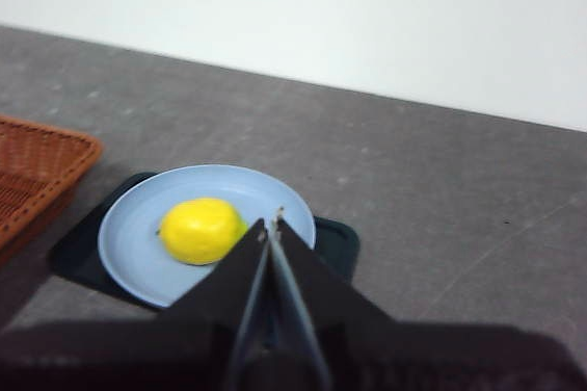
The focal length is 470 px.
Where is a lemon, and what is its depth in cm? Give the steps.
Pixel: (201, 229)
Edges: (173, 256), (227, 202)
Span in the image = √((227 − 173)² + (256 − 202)²) = 76 px
Real span ≈ 6.7 cm
Depth = focal length × real span ÷ span in the image = 470 × 6.7 ÷ 76 = 41.4 cm
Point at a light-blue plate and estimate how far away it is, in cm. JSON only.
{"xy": [135, 258], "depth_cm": 42.6}
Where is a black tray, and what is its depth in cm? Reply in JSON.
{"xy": [73, 260], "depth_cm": 42.6}
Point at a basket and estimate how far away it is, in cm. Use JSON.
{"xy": [4, 173], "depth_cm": 52.2}
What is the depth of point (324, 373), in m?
0.070
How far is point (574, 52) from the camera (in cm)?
68.2
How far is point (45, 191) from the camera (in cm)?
41.8
